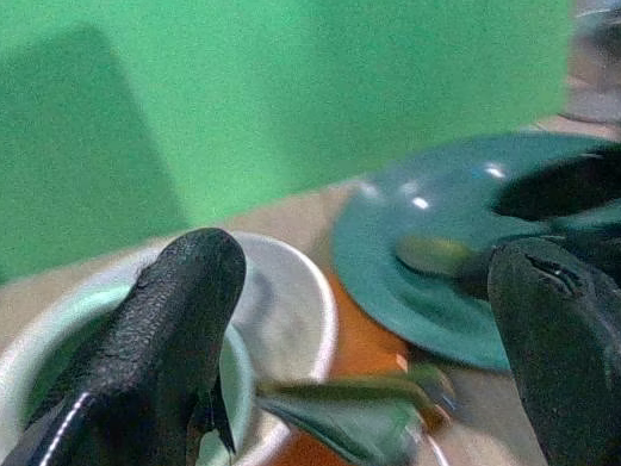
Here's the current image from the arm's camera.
- the surface at (575,367) or the green utensil at (343,412) in front: surface at (575,367)
- depth offset the surface at (507,109) relative to the surface at (528,348) (inches): 13.9
- the surface at (528,348)–the green utensil at (343,412) distance (inches): 3.3
- closer: the surface at (82,268) or the surface at (284,263): surface at (284,263)
- dist the surface at (575,367) to the surface at (507,109) (inches): 16.4
